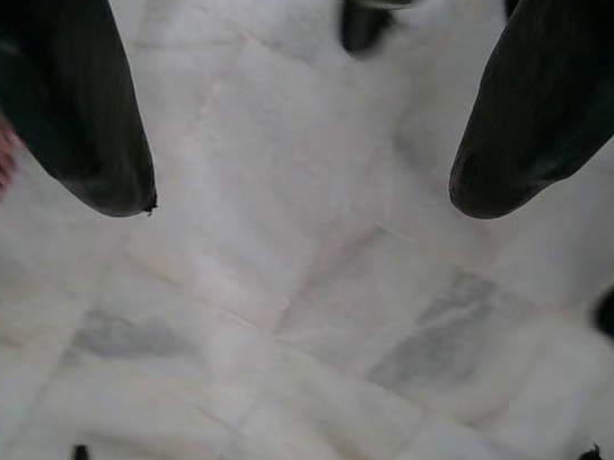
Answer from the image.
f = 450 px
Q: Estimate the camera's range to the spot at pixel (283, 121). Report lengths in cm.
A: roughly 63.5 cm
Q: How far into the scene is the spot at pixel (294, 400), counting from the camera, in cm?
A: roughly 76.9 cm
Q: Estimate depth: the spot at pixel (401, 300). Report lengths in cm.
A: roughly 72.1 cm
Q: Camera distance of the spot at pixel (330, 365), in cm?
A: roughly 75.1 cm
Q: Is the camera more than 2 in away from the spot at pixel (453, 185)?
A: yes
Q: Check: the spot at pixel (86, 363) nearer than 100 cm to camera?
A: yes
